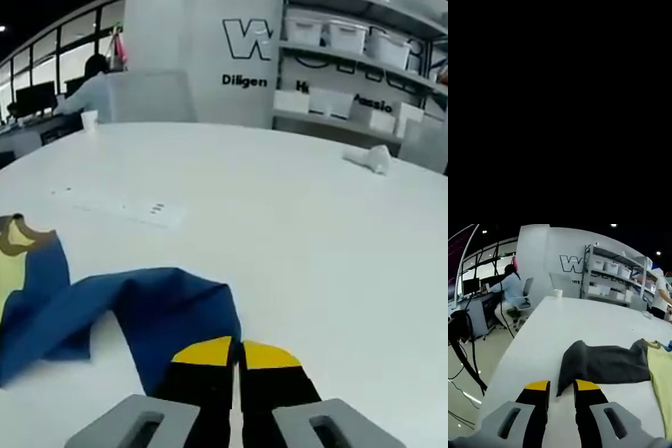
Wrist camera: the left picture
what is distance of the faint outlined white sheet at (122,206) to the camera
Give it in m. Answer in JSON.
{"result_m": 0.321}
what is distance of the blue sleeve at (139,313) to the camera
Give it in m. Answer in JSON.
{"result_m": 0.173}
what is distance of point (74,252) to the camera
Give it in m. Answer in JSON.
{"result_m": 0.237}
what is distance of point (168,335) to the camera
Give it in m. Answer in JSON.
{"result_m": 0.160}
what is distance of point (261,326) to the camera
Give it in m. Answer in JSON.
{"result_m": 0.176}
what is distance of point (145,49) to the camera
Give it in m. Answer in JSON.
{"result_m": 1.961}
